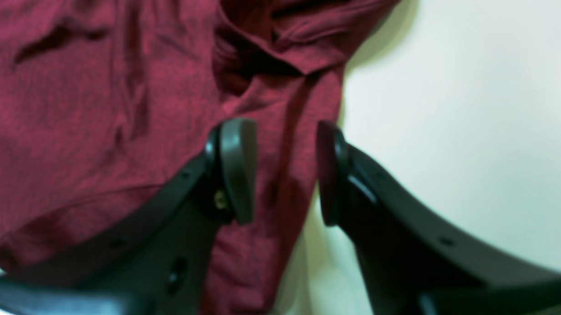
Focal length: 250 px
The 3D distance between the point at 226,49 and the point at 149,179 comes to 0.08 m.
The point at 374,138 is at a depth of 0.13 m.
Compared with the point at 165,256, the point at 502,241 is farther from the lens by 0.06 m.
